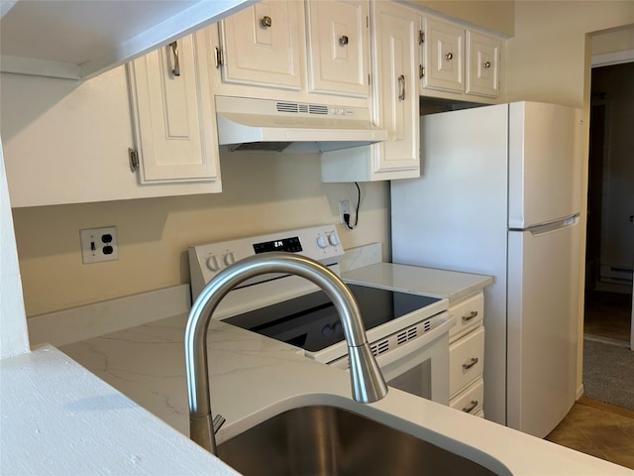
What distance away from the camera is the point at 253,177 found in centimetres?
202

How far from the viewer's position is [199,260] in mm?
1741

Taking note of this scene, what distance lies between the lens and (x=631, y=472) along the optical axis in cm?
74

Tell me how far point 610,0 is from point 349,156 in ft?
5.66

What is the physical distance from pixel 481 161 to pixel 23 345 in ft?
6.71

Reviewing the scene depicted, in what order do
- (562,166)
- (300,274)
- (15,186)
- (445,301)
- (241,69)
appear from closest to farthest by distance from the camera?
(300,274) → (15,186) → (241,69) → (445,301) → (562,166)

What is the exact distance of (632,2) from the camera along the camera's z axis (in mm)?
2482

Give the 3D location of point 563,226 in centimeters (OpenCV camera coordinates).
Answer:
(129, -6, 252)

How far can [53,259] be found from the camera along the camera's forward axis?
1504 mm

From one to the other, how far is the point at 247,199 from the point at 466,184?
1.08 m

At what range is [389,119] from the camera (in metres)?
2.10

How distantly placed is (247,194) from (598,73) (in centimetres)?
462

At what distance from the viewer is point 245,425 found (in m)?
1.03

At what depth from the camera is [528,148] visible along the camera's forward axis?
217 cm

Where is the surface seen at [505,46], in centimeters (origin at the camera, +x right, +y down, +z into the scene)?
(114, -116, 290)

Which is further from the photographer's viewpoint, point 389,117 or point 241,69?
point 389,117

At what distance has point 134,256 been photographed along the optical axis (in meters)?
1.68

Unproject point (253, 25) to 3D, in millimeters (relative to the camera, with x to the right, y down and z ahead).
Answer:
(-208, -692, 1561)

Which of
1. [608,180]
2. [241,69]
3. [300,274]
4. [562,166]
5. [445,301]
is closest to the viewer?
[300,274]

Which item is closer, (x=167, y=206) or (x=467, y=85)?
(x=167, y=206)

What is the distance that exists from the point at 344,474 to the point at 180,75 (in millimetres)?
1142

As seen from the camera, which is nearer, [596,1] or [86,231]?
[86,231]

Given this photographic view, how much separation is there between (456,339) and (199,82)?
1.45 m
